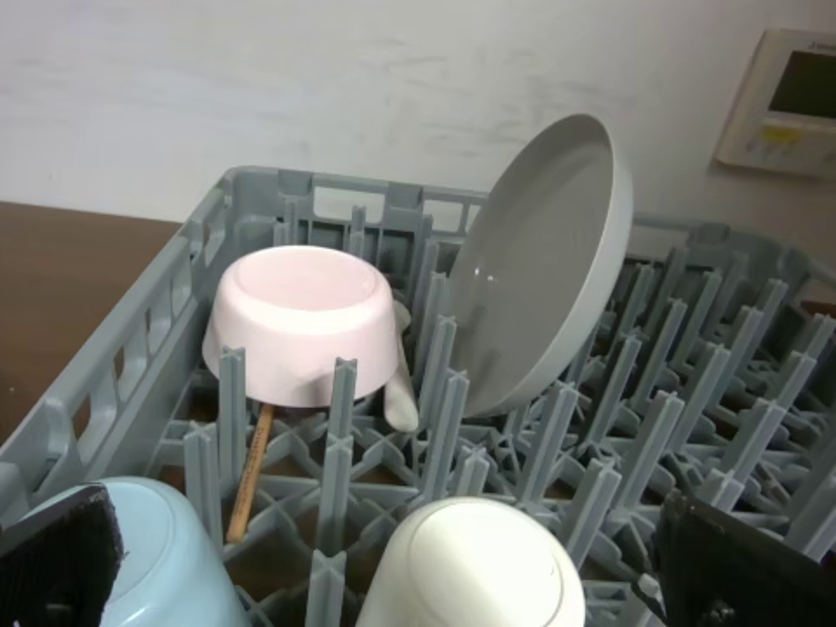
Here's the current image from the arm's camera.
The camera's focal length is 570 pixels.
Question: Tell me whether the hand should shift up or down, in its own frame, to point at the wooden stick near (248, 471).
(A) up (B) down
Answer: B

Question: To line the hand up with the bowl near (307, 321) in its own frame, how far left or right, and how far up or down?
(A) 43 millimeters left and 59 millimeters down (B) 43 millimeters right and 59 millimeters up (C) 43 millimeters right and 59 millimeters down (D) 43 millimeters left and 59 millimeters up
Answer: A

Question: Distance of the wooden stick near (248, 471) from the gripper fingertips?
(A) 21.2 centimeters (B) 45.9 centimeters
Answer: A

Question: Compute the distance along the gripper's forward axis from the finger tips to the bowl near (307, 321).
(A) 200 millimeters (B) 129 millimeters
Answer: A

